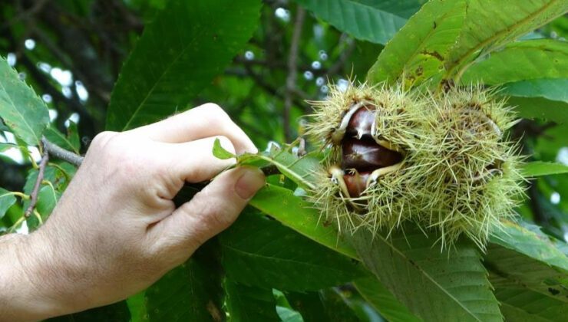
The depth of the green serrated leaf at (281, 257) is 0.594 meters.
Pixel (423, 198) sits 0.484 meters from the camera.
Checking pixel (168, 220) against pixel (345, 18), the farther from the camera turns out to be pixel (345, 18).
The z-distance from the camera to pixel (87, 193) is 0.547 meters.
The distance from pixel (87, 193) to the green serrated leaf at (281, 257) is 0.118 meters.
Between pixel (168, 220) and pixel (345, 18), the distance is 0.349 meters.
